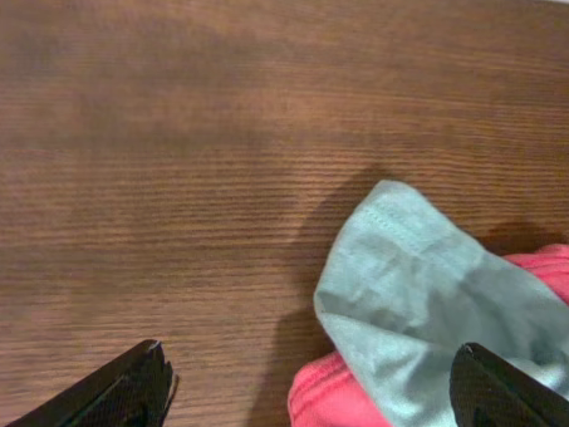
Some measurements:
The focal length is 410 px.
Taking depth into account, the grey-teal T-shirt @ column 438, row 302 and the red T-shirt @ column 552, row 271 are 5.8 cm apart.
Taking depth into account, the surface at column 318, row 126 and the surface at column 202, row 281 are 8.7 cm apart.
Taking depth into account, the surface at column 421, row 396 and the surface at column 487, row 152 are 13.2 cm apart.
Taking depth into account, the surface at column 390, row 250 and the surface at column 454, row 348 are 4.4 cm apart.
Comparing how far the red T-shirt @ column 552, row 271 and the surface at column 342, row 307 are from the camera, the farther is the red T-shirt @ column 552, row 271.
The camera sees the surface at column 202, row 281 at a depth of 16.2 cm.
